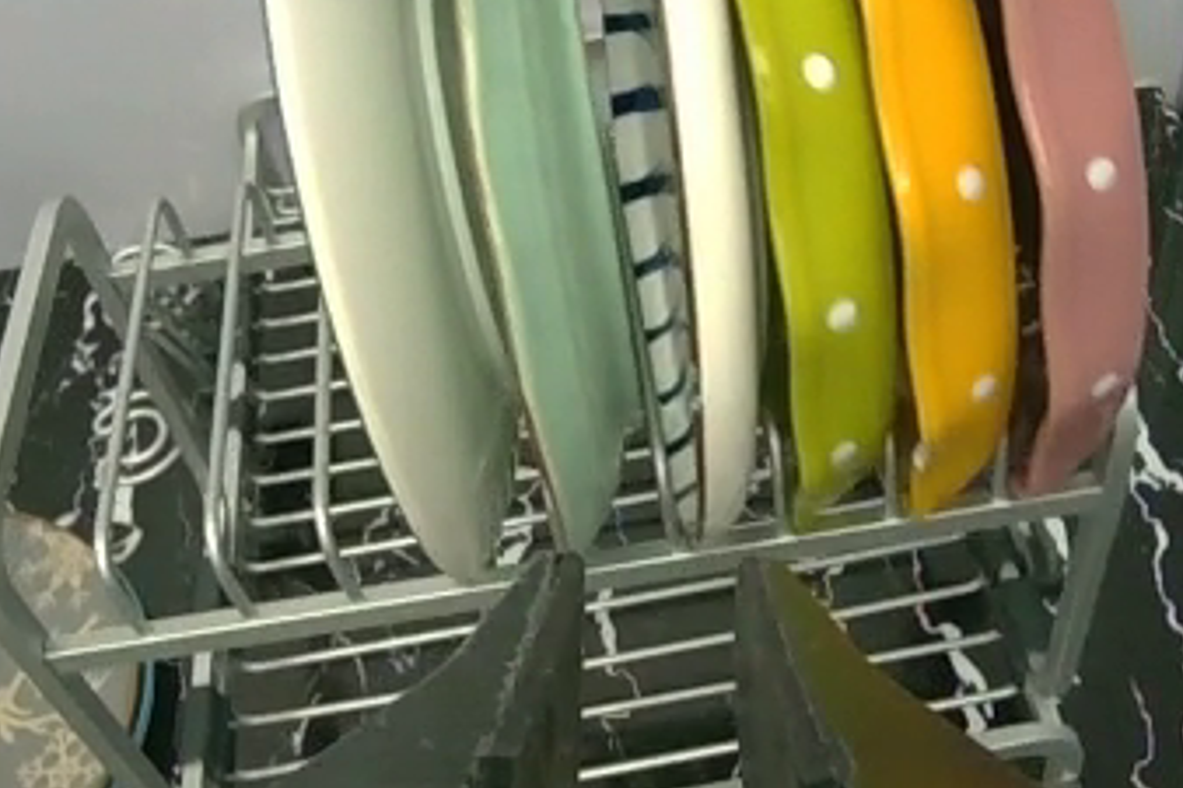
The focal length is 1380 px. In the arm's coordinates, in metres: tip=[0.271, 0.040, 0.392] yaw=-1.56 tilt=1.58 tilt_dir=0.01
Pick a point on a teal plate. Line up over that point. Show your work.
Teal plate: at (537, 148)
Spot straight below the gripper: below the image
Error right in the image ≈ -0.031 m
Error up in the image ≈ 0.135 m
Image right, in the arm's axes = (cos(yaw), sin(yaw)) = (cos(-1.56), sin(-1.56)) = (0.011, -1.000)
Image up, in the arm's axes = (-sin(yaw), cos(yaw)) = (1.000, 0.011)
Move = error right · image right + error up · image up = -0.031 · (0.011, -1.000) + 0.135 · (1.000, 0.011) = (0.135, 0.032) m
New position = tip + move = (0.271, 0.040) + (0.135, 0.032) = (0.406, 0.072) m
Length of the move = √(0.135² + 0.032²) = 0.139 m
Lined up already (within 0.02 m)? 0.139 ≥ 0.02, so no
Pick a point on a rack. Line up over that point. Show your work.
Rack: at (663, 772)
Spot straight below the gripper: below the image
Error right in the image ≈ -0.049 m
Error up in the image ≈ 0.163 m
Image right, in the arm's axes = (cos(yaw), sin(yaw)) = (cos(-1.56), sin(-1.56)) = (0.011, -1.000)
Image up, in the arm's axes = (-sin(yaw), cos(yaw)) = (1.000, 0.011)
Move = error right · image right + error up · image up = -0.049 · (0.011, -1.000) + 0.163 · (1.000, 0.011) = (0.162, 0.051) m
New position = tip + move = (0.271, 0.040) + (0.162, 0.051) = (0.433, 0.091) m
Length of the move = √(0.162² + 0.051²) = 0.170 m
Lined up already (within 0.02 m)? 0.170 ≥ 0.02, so no
